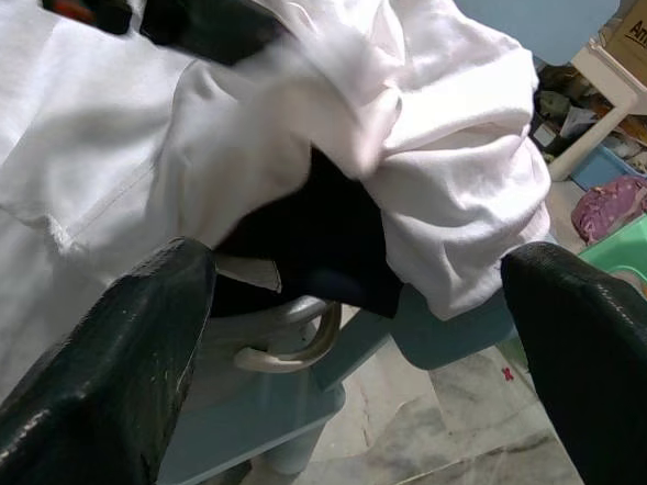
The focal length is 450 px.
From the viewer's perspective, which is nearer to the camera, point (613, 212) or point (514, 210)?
point (514, 210)

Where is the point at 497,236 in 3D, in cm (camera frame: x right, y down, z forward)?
(10.4, -0.4, 26.8)

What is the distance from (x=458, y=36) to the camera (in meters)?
0.31

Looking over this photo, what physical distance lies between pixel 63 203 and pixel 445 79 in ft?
0.80

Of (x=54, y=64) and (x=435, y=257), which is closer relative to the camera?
(x=54, y=64)

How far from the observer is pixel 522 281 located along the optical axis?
9.4 cm

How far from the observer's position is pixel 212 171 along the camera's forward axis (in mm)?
207

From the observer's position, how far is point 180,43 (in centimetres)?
18.2

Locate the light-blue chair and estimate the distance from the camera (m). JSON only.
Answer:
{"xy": [269, 415], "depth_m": 0.558}

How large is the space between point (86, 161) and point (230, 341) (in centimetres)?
13.0

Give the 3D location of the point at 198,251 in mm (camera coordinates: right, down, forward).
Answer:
(-26, 2, 93)

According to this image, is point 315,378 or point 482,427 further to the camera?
point 482,427

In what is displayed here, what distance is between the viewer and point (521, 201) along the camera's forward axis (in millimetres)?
280

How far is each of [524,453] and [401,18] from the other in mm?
932

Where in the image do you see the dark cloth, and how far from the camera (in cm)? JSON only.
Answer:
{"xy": [325, 229], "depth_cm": 28.8}

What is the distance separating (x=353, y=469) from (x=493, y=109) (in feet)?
2.40

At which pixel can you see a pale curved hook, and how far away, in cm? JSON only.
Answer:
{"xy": [283, 361], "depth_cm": 30.0}

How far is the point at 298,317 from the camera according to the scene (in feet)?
0.93

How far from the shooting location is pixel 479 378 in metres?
1.00

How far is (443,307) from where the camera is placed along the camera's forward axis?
11.30 inches
